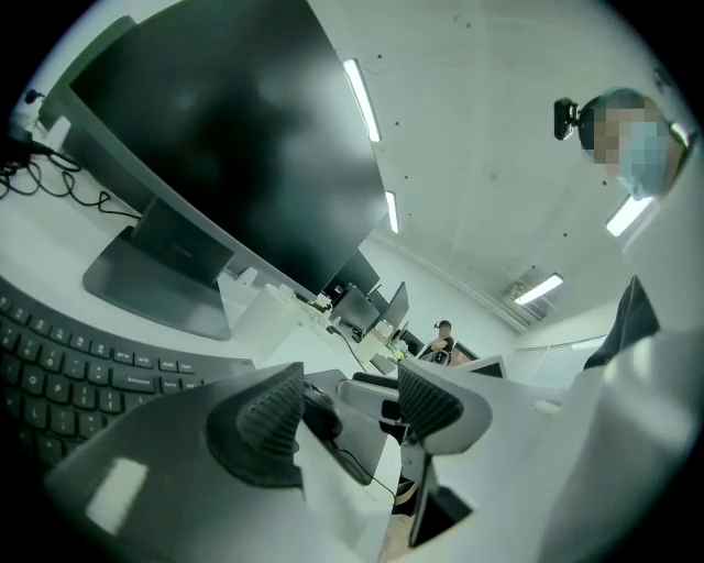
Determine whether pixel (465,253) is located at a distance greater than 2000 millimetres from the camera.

Yep.

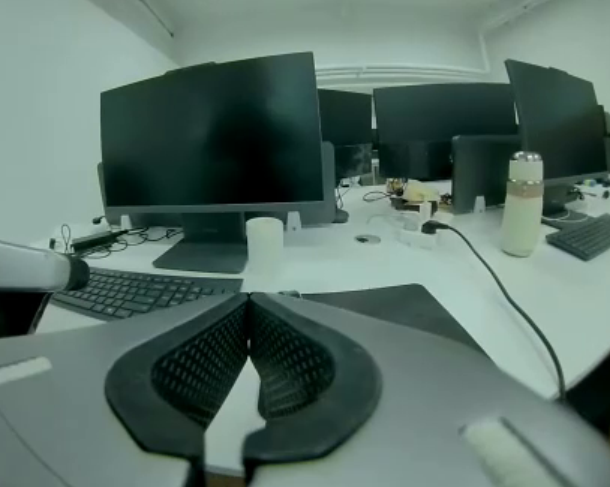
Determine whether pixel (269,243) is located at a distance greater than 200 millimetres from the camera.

Yep.

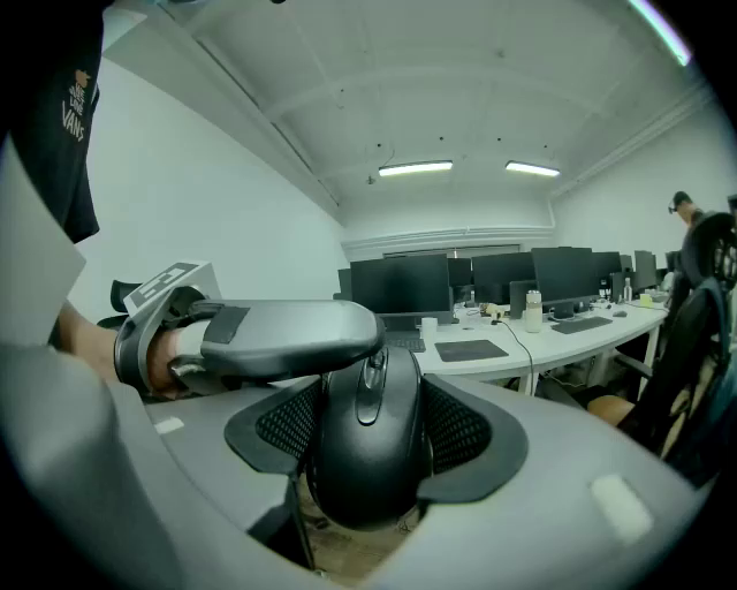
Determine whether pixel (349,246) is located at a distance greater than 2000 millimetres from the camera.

Yep.

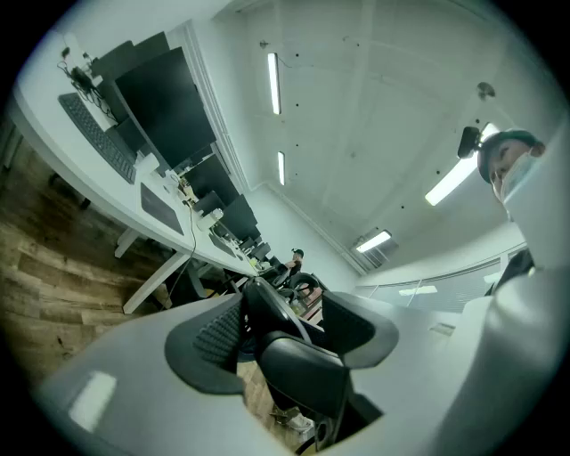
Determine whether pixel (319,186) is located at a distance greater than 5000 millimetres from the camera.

Nope.

